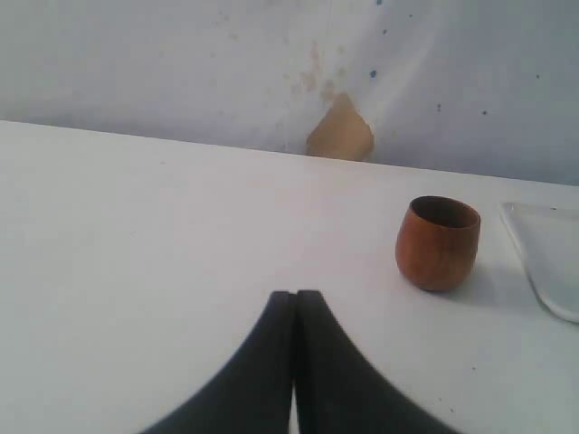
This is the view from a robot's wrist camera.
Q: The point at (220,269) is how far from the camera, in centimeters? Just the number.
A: 37.7
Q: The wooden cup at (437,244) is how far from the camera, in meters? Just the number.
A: 0.336
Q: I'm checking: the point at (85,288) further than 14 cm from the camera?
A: yes
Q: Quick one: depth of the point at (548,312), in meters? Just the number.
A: 0.360
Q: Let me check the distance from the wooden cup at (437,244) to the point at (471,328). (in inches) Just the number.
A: 2.6
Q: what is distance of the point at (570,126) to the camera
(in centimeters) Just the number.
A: 58.1
